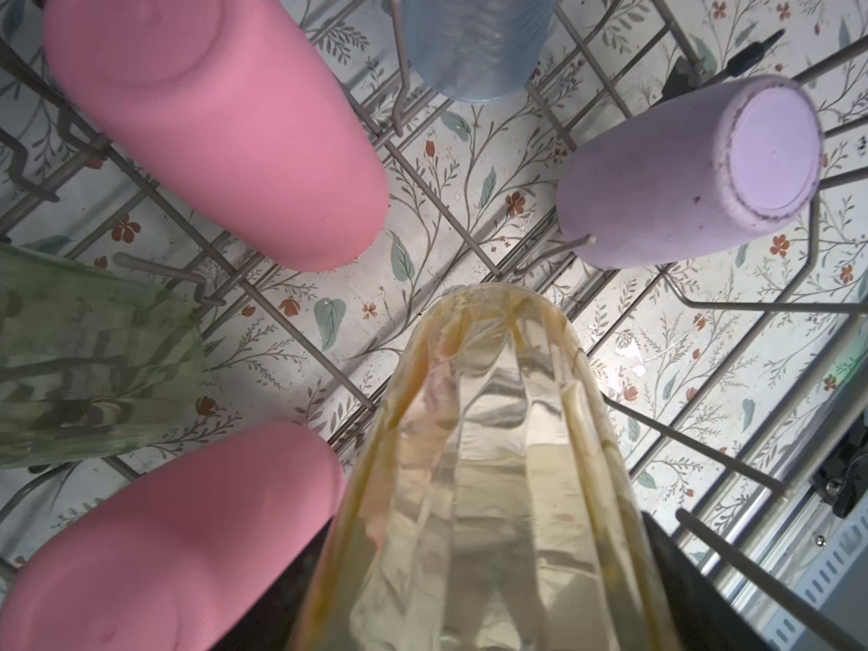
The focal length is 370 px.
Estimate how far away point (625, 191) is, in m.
0.17
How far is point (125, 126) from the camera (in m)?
0.10
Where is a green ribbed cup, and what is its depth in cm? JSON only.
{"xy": [69, 361], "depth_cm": 12.7}
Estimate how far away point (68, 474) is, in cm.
21.7
